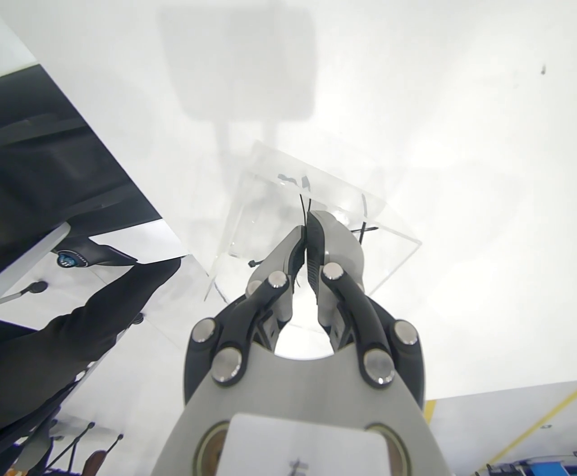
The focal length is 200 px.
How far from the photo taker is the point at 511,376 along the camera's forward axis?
28.9 centimetres

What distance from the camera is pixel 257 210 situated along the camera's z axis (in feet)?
0.451

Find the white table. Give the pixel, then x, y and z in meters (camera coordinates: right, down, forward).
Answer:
(406,112), at (0.055, -0.060, 0.109)

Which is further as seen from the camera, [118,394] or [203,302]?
[118,394]

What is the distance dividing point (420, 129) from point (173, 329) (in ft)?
5.332

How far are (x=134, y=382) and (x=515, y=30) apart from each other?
2.526 m

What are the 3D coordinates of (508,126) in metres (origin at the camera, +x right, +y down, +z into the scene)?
(0.114, -0.054, 0.113)

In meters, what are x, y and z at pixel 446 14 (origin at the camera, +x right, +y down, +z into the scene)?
(0.062, -0.092, 0.088)

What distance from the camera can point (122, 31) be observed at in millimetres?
88

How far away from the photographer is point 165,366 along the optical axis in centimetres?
148.6

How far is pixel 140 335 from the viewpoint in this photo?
1.277 metres

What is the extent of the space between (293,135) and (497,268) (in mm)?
203

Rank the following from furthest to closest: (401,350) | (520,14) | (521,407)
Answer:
(521,407)
(520,14)
(401,350)

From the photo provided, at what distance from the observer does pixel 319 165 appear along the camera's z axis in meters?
0.123

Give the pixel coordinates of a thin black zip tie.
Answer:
(302,204)

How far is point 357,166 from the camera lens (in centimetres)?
12.4

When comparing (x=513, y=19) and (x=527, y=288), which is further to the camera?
(x=527, y=288)

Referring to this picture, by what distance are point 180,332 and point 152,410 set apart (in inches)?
55.70

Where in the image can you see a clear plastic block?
(397, 237)

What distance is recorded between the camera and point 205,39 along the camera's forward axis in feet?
0.299
